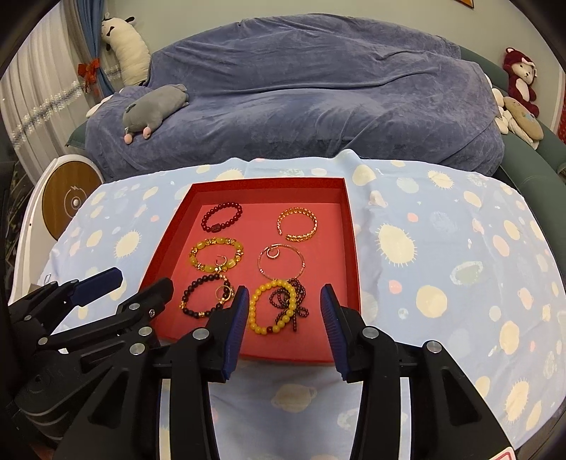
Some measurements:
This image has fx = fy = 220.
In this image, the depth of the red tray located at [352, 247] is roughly 23.1 cm.
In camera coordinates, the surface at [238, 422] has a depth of 15.9 cm.
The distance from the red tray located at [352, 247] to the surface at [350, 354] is 17.1 cm.
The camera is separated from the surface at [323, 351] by 20.3 cm.
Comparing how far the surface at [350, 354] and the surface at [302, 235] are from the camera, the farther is the surface at [302, 235].
